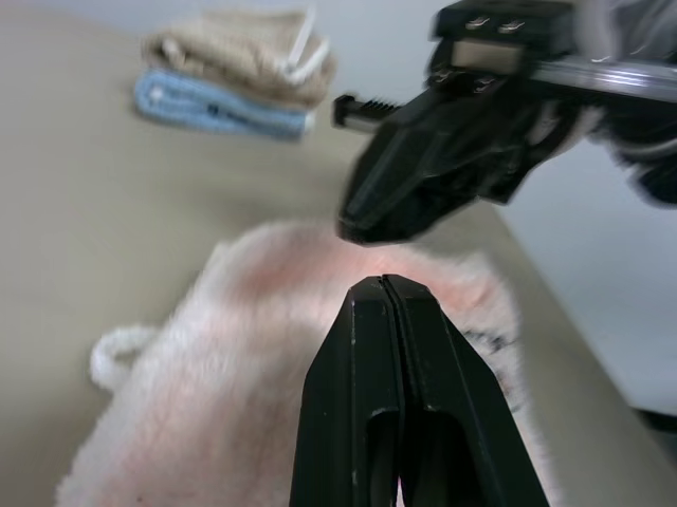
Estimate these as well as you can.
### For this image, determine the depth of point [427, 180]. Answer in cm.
11.9 centimetres

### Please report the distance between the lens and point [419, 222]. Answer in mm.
122 millimetres

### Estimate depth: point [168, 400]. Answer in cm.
12.9 centimetres

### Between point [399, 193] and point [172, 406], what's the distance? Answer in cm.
9.4 centimetres

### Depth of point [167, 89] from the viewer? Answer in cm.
32.7 centimetres

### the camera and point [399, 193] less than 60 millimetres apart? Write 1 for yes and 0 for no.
0

